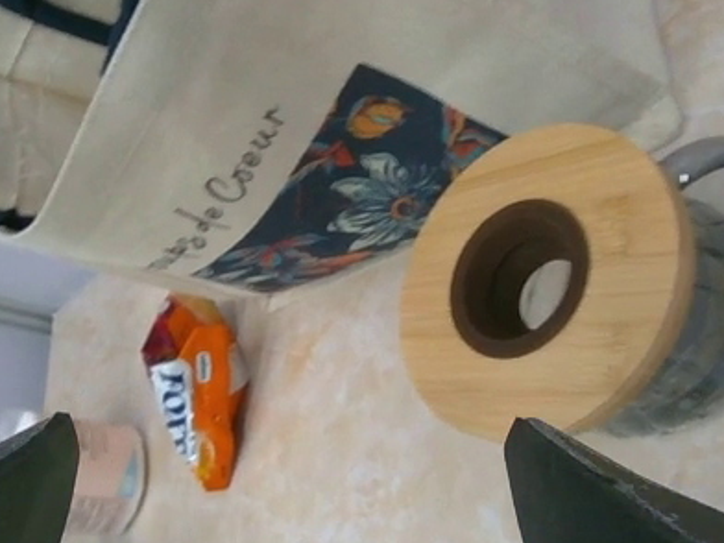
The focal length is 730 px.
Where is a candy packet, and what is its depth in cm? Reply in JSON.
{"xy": [193, 361], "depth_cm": 53.9}
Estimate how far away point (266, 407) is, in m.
0.566
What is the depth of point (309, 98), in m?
0.306
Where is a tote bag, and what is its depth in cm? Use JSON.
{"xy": [229, 87], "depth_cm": 28.0}
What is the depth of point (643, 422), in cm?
30.4
